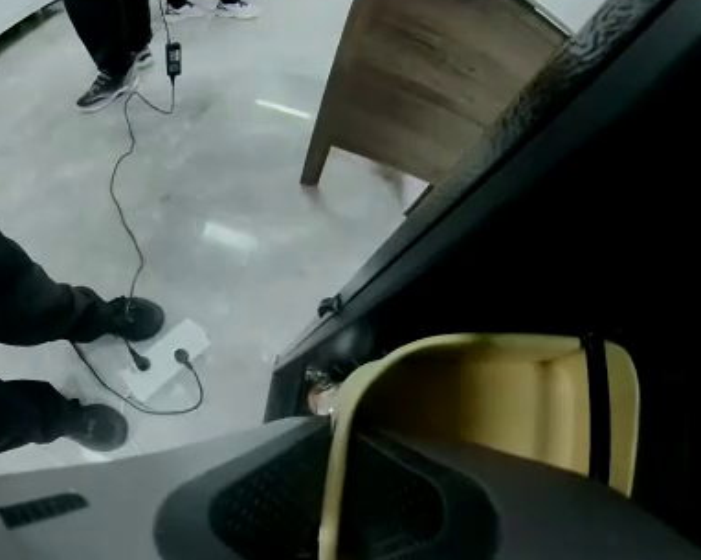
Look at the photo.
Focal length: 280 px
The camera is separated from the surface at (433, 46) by 487 millimeters.
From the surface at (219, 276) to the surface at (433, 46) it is 801 millimeters.
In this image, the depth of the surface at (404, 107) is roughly 644 millimeters.
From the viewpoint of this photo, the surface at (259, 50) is 1220 millimeters away.
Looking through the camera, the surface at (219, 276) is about 758 millimeters away.
